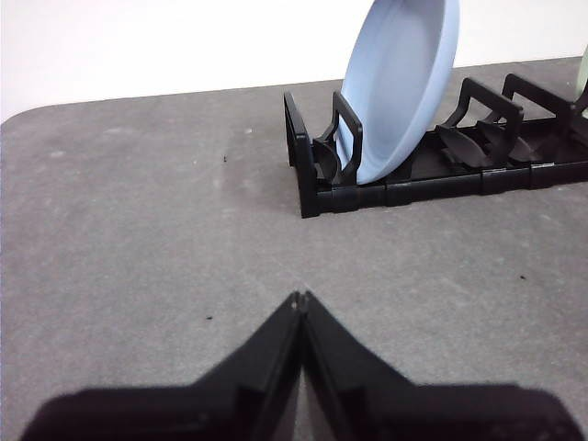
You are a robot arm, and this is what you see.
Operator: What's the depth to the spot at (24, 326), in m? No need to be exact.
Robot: The camera is 0.28 m from the spot at (24, 326).
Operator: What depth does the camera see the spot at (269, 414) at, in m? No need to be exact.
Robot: 0.08 m, roughly.
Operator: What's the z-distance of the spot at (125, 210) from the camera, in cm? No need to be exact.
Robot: Estimated at 39 cm.
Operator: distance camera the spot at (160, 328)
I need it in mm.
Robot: 273 mm from the camera.
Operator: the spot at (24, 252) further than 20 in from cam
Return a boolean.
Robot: False
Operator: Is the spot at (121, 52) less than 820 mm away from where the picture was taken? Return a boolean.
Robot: True
